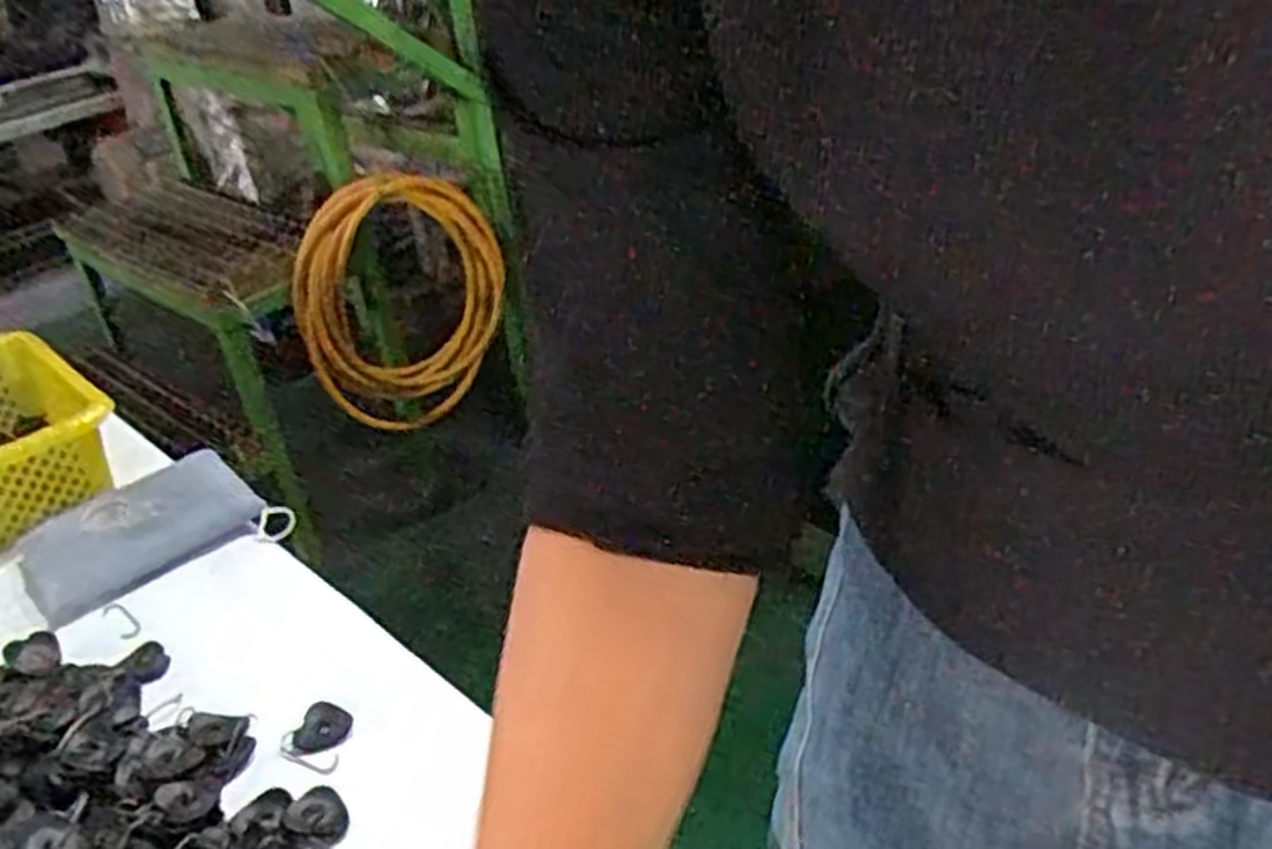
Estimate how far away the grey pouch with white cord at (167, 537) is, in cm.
79.3
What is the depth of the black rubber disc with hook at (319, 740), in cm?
61.7
